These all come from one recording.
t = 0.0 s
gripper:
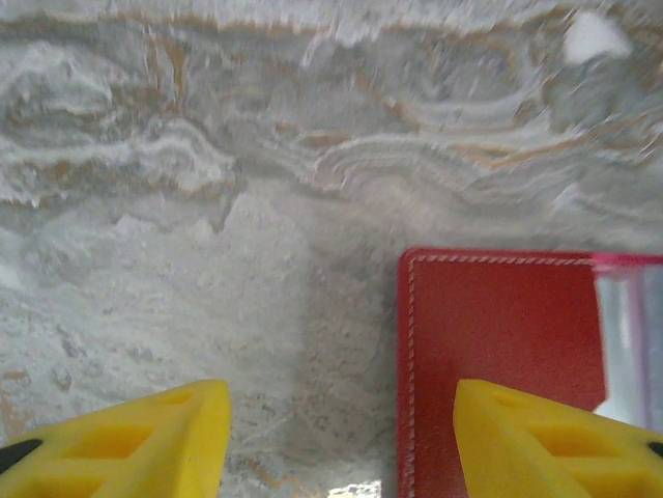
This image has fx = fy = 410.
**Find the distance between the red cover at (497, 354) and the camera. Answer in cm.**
11.8 centimeters

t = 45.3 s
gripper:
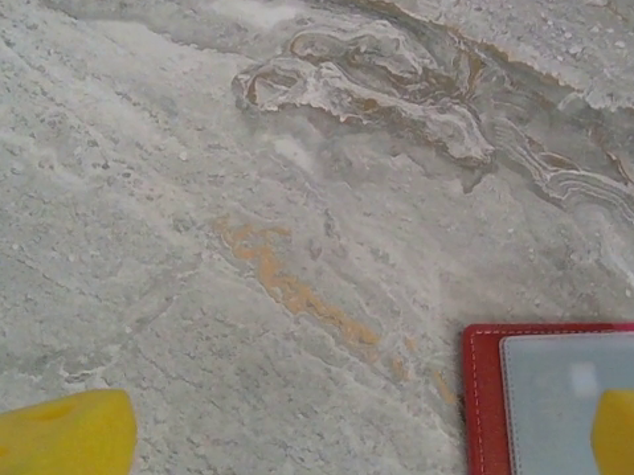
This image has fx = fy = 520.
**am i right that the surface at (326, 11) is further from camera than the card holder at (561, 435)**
yes

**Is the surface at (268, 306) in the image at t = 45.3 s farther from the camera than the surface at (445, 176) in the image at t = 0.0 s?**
yes

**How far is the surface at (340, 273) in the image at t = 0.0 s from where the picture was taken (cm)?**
12.3 centimeters

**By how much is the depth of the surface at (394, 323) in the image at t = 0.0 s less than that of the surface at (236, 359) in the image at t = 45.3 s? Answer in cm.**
5.5 centimeters

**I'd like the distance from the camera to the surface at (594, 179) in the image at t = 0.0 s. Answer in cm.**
12.8 centimeters

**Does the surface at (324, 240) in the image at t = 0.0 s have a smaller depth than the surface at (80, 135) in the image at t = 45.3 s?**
yes

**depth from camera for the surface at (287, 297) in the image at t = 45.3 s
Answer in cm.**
18.4 centimeters

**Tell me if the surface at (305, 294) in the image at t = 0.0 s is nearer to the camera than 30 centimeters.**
yes

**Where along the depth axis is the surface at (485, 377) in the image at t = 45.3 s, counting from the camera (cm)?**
17.6 centimeters

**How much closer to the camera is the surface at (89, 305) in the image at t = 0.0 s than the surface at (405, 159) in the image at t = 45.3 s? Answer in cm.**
7.9 centimeters

